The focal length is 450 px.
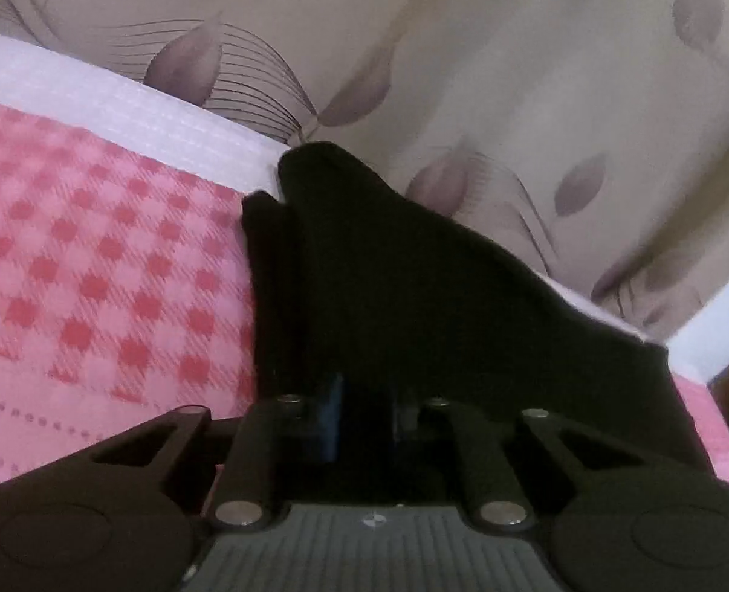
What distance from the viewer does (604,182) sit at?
1.343ft

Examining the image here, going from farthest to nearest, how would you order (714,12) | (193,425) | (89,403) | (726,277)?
(726,277)
(714,12)
(89,403)
(193,425)

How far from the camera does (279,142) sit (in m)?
0.341

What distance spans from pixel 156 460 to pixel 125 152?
22.9 centimetres

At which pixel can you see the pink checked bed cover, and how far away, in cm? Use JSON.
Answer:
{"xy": [46, 265], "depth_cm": 15.9}

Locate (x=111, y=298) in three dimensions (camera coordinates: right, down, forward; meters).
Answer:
(-0.109, 0.002, 0.171)

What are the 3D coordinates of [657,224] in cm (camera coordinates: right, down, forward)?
(35.5, -8.4, 45.8)

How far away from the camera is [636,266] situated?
1.648ft

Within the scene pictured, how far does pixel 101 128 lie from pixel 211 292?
14.4 centimetres

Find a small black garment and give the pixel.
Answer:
(409,283)

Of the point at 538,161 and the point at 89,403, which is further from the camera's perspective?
the point at 538,161

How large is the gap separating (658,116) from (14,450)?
0.530 metres

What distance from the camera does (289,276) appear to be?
0.740ft

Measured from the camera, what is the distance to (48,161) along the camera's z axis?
19.4cm

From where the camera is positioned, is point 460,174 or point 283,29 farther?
point 460,174

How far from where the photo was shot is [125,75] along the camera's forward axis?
11.41 inches

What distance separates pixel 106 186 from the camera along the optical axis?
0.210 m

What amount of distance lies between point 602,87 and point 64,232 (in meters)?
0.418

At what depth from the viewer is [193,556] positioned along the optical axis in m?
0.051
